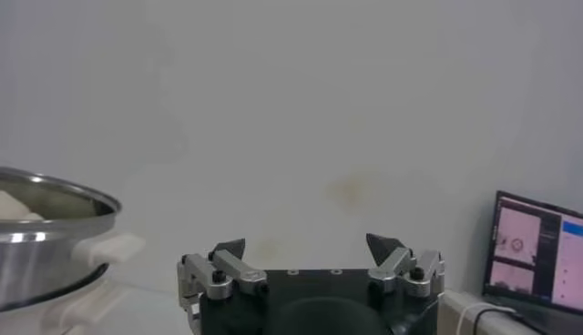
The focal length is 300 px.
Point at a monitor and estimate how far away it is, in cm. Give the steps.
Location: (536, 250)
Opposite edges: (532, 301), (546, 204)
Size in pixels = sqrt((546 - 532)^2 + (301 - 204)^2) = 98 px
True size ≈ 23.2 cm
Depth = focal length * true size / size in pixels = 300 * 23.2 / 98 = 71.0 cm
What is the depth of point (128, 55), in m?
0.673
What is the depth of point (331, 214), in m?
0.705
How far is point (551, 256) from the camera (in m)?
0.709
